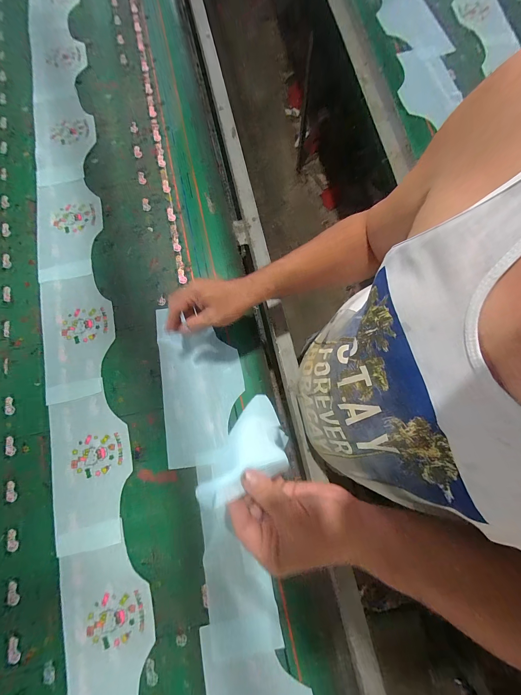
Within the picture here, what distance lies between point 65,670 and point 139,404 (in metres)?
0.410

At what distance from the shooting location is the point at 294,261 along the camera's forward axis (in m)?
0.434

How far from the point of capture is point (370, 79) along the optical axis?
2.523 ft

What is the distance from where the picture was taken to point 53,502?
47.0 centimetres

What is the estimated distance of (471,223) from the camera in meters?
0.206

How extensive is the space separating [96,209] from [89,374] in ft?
1.229

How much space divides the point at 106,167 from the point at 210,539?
809mm

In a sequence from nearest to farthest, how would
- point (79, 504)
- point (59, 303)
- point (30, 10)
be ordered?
1. point (79, 504)
2. point (59, 303)
3. point (30, 10)

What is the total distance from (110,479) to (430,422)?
0.506 meters

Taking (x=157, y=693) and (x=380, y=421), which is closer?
(x=380, y=421)

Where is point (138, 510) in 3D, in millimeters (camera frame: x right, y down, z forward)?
(-209, 279, 462)

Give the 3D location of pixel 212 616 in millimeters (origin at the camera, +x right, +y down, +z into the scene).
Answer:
(-76, 431, 433)

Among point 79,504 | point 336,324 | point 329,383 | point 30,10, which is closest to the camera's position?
point 329,383

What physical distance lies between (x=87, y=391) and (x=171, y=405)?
161 mm

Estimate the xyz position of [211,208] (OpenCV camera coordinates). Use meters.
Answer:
(-0.111, -0.313, 0.608)

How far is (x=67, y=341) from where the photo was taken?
0.536m

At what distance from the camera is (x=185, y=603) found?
43.5 centimetres

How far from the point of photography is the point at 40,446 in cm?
49.3

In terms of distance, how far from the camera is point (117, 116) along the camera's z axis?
67.0 cm

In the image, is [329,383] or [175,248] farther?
[175,248]

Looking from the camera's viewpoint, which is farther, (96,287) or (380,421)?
(96,287)

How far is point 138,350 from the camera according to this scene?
53.3 cm

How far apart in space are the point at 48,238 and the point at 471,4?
1405 millimetres
